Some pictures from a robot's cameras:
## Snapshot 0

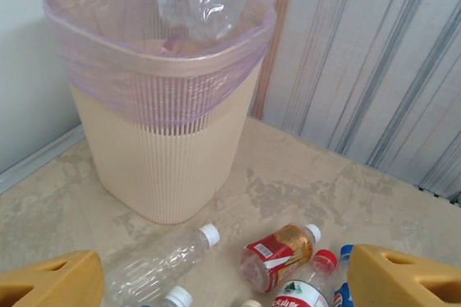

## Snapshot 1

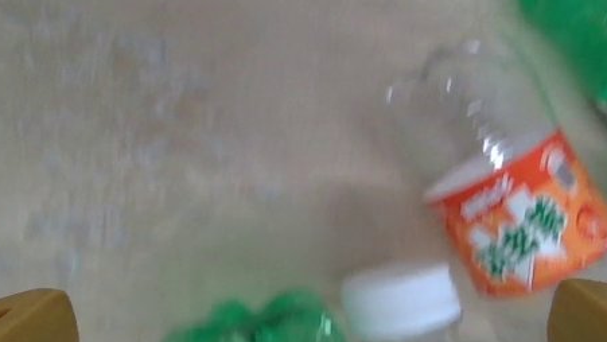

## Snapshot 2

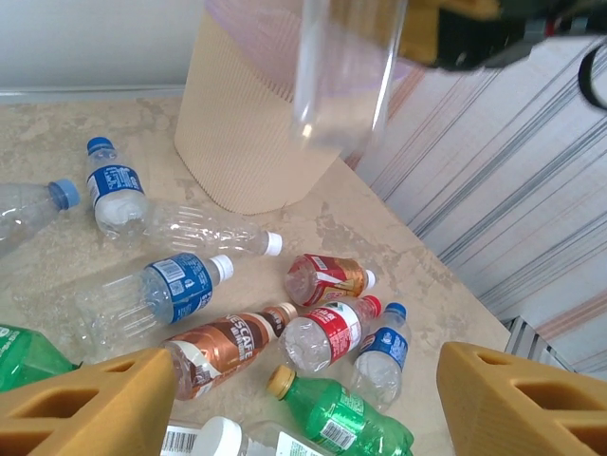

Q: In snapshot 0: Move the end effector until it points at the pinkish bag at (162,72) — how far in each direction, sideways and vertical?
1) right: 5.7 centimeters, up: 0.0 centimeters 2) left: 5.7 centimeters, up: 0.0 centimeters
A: 2
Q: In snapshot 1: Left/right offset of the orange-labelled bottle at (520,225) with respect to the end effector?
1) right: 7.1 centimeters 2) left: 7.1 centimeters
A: 1
